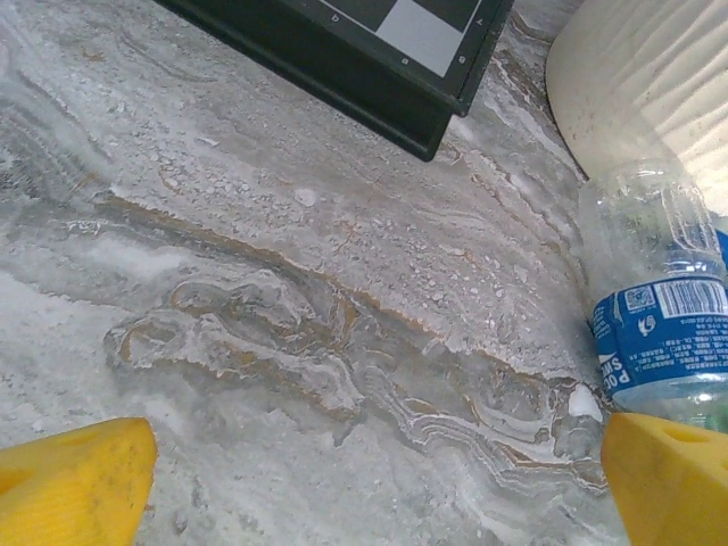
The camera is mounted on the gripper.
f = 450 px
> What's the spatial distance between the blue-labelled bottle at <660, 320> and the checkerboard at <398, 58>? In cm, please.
I'd say 17.7 cm.
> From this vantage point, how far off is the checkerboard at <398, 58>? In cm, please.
The depth is 22.1 cm.
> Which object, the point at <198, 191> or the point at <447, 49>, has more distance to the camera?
Looks like the point at <447, 49>.
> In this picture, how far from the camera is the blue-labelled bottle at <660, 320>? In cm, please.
20.5 cm, roughly.
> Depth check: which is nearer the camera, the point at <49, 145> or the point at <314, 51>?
I'd say the point at <49, 145>.
